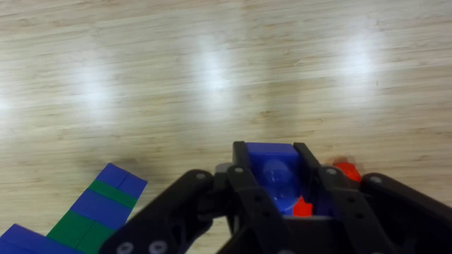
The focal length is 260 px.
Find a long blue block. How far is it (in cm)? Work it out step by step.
Location: (132, 186)
Edge pixels: (124, 180), (143, 190)
Apparent span = √((143 - 124)² + (190 - 180)²) = 21 px
Physical span ≈ 3.0 cm
Distance = focal length × physical span / apparent span = 260 × 3.0 / 21 = 37.1 cm
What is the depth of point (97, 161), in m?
0.375
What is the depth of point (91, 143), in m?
0.361
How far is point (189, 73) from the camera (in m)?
0.305
